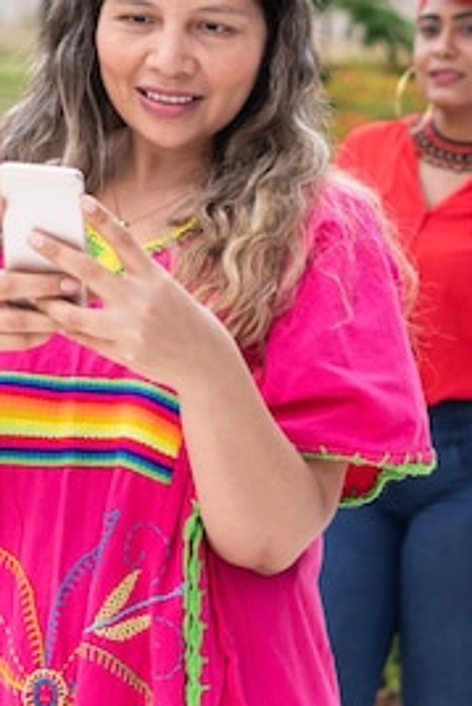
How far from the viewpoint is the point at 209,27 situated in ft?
5.99

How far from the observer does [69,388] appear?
71.5 inches

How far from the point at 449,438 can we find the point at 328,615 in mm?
341

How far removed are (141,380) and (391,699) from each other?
126 inches

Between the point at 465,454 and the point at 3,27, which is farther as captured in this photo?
the point at 3,27

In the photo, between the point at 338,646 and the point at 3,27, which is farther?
the point at 3,27

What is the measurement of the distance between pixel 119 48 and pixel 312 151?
20 centimetres

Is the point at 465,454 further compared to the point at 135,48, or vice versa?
the point at 465,454

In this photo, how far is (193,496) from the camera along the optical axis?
1791 millimetres

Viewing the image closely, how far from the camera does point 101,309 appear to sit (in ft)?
5.22

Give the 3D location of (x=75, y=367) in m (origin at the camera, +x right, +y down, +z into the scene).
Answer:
(-0.14, 0.01, 1.82)

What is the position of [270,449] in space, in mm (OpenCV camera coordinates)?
(29, 80, 1679)

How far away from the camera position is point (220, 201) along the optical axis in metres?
1.83

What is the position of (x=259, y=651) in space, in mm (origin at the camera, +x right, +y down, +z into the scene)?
(22, 270, 1834)

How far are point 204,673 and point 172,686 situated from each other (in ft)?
0.10

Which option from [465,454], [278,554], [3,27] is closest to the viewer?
[278,554]

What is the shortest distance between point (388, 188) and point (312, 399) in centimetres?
154

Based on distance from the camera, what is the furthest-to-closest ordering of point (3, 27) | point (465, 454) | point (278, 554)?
point (3, 27), point (465, 454), point (278, 554)

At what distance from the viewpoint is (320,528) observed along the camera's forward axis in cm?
179

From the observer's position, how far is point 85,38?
1.91 m

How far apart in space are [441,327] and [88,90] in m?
1.32

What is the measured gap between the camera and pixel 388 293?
1.85 m

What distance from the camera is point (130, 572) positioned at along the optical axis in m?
1.79
